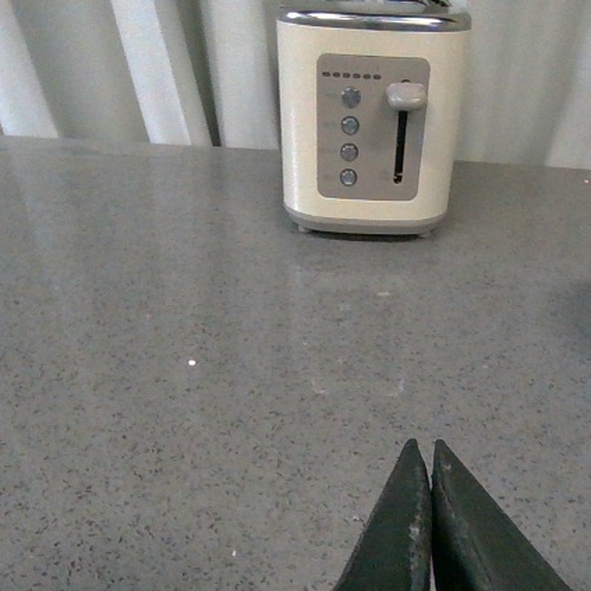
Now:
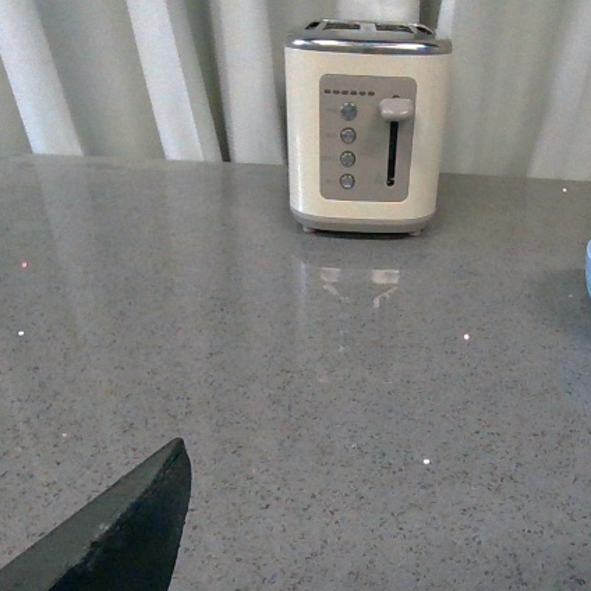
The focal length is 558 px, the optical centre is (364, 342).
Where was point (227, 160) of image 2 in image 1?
[217, 145]
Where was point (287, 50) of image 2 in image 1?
[280, 25]
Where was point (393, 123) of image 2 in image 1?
[402, 112]
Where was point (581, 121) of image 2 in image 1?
out of view
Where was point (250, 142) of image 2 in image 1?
[242, 124]
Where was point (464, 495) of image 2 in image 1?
hidden
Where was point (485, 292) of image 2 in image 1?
[505, 307]
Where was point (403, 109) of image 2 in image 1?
[414, 96]
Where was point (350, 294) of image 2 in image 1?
[351, 311]
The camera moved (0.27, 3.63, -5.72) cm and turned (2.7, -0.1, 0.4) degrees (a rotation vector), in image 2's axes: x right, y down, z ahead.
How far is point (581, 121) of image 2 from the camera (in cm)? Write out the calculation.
Same point in image 1: out of view, so can't triangulate
Depth by eye ≈ 73.3 cm
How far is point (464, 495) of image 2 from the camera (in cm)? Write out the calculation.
Same point in image 1: hidden, so can't triangulate
Depth by eye ≈ 28.6 cm
